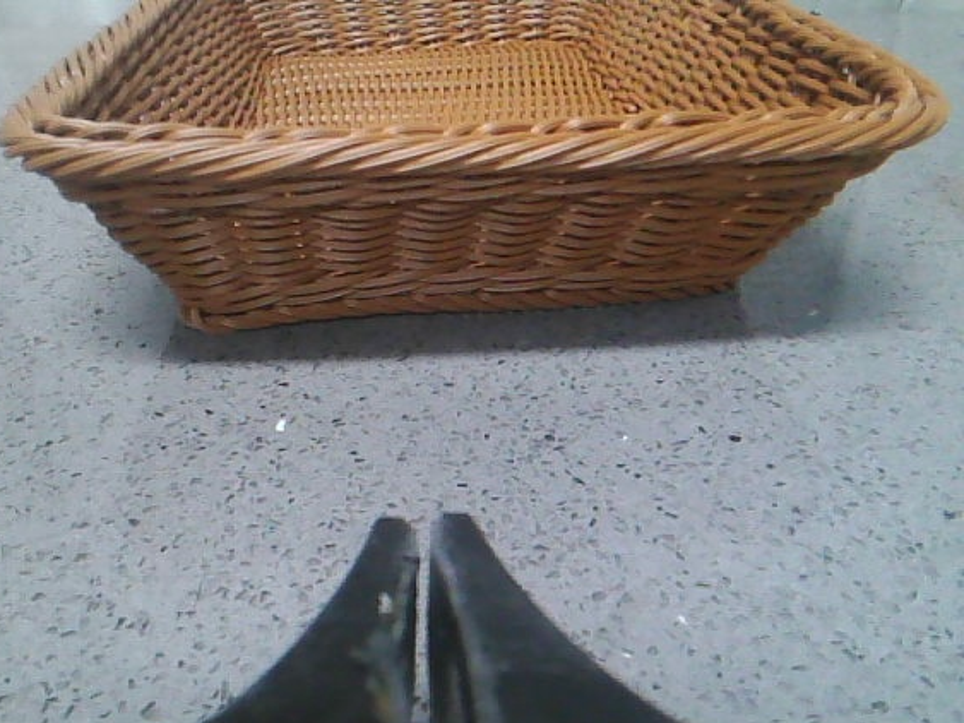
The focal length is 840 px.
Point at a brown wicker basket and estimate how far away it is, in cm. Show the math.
Pixel: (468, 189)
Edge pixels: (23, 166), (880, 166)
Size in pixels = 880 - 23 = 857 px
True size ≈ 21.0 cm
Depth = focal length * true size / size in pixels = 840 * 21.0 / 857 = 20.6 cm
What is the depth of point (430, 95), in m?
0.407
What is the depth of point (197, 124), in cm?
33.0
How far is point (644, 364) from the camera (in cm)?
23.7
